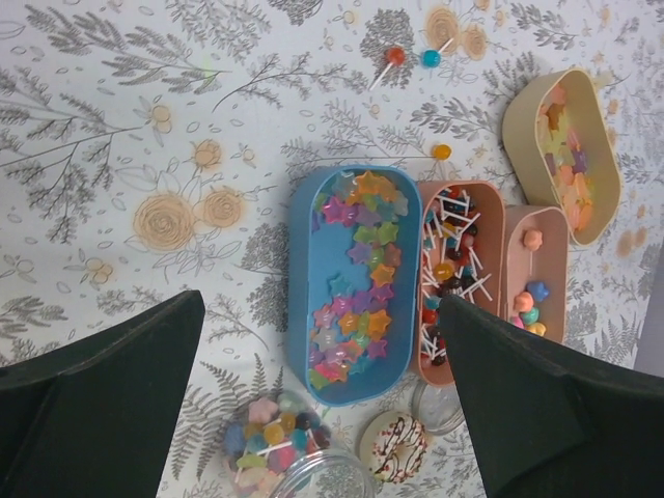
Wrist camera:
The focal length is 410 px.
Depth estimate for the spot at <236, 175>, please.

Depth: 0.295 m.

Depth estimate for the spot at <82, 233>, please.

Depth: 0.256 m.

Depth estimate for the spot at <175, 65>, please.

Depth: 0.264 m.

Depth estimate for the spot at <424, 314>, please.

Depth: 0.392 m.

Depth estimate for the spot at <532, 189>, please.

Depth: 0.424 m.

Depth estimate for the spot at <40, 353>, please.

Depth: 0.256 m.

